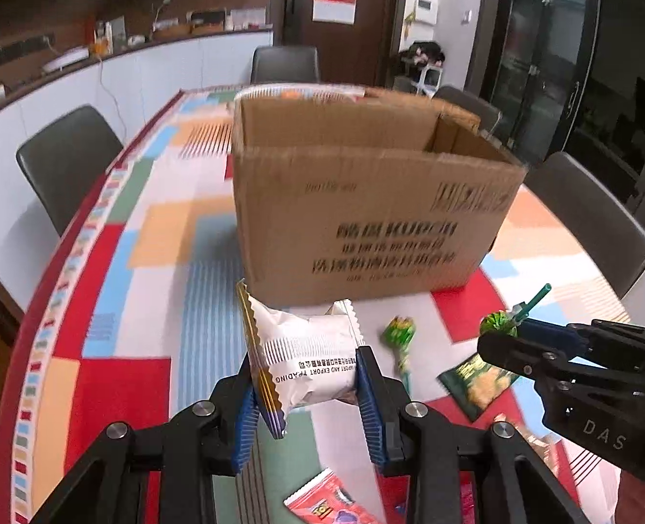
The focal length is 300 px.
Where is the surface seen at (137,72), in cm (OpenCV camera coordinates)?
(-113.4, -122.2, 132.6)

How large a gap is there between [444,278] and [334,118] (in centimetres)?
19.5

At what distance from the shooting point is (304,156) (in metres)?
0.16

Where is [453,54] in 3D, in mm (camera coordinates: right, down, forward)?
(941, -1491, 1592)

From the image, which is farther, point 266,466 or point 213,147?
point 213,147

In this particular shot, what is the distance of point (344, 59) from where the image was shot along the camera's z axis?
6.607 feet

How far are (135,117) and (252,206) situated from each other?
6.056ft

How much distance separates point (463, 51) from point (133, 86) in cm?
212.4

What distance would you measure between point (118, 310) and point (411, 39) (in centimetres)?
253.2

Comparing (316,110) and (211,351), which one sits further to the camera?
(316,110)

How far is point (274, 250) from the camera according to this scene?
0.21 meters

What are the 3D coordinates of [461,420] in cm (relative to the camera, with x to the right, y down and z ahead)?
(11.6, 12.7, 19.9)

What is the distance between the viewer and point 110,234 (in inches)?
12.46

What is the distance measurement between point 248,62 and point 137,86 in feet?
2.35

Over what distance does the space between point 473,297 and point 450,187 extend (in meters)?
0.15

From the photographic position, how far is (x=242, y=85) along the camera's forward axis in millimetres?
972

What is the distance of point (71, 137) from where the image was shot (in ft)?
1.78

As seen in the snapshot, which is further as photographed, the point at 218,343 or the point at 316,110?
the point at 316,110

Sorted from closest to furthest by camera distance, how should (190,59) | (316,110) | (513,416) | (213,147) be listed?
(513,416)
(316,110)
(213,147)
(190,59)

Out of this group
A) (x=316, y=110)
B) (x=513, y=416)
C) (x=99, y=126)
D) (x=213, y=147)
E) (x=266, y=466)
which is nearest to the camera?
(x=266, y=466)

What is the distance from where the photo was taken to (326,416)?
0.650ft

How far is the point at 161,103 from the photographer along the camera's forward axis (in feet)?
5.09

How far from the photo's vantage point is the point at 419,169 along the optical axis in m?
0.18
